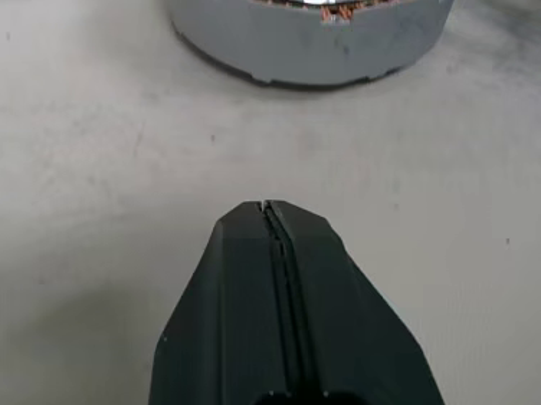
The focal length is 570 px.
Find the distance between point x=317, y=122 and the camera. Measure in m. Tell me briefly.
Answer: 0.156 m or so.
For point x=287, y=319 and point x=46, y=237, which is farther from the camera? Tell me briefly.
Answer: I think point x=46, y=237.
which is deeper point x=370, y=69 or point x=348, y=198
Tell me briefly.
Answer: Point x=370, y=69 is further.
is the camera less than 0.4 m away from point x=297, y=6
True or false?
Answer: True
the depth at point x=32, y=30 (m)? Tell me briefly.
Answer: Looks like 0.172 m.
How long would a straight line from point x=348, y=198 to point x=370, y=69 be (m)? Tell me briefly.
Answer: It comes to 0.043 m.
